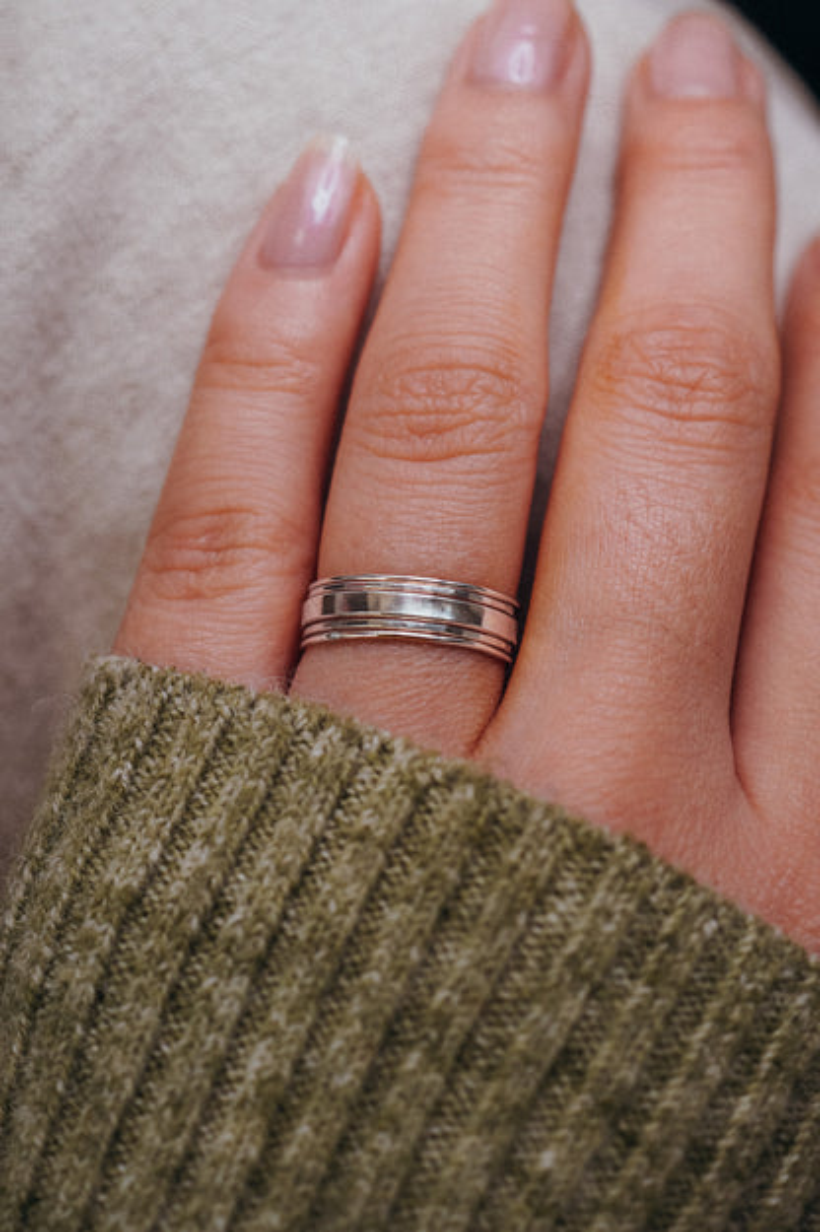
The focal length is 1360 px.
distance from the silver ring at (x=410, y=612) to the point at (x=501, y=929) is roughly three centimetres
A straight line from the point at (x=753, y=986) to the point at (x=409, y=16) would be ten centimetres long.
The depth of the silver ring at (x=410, y=612) is thirteen centimetres.
In camera coordinates, the point at (x=409, y=16) has a depth of fourteen centimetres.
From the viewpoint of this photo, the point at (x=753, y=986) is eleven centimetres away.
Seen from the camera, the point at (x=501, y=929) lies at a depth of eleven centimetres.
